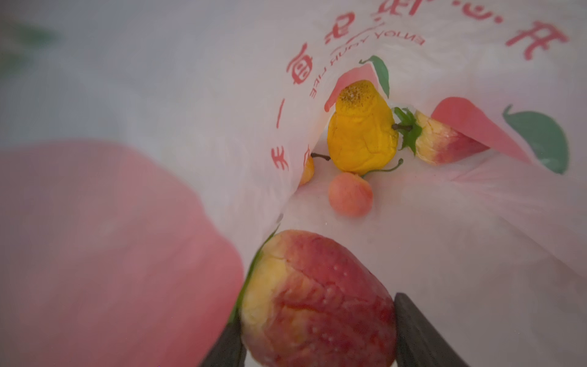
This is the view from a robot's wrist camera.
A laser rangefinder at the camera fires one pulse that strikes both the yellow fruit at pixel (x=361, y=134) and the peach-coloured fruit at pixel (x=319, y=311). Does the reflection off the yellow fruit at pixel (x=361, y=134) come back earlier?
no
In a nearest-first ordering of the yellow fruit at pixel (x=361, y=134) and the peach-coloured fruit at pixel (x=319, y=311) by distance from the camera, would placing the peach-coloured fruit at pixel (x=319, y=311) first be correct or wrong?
correct
